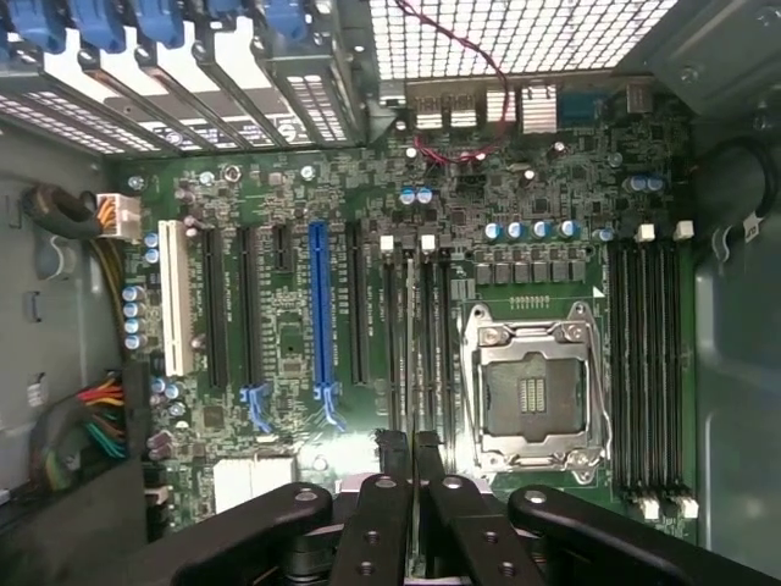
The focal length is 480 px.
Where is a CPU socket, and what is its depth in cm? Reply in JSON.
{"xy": [535, 414], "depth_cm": 27.0}
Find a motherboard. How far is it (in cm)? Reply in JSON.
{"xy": [323, 299], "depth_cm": 26.6}
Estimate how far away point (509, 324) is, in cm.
26.9
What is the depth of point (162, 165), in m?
0.277
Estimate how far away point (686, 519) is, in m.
0.270
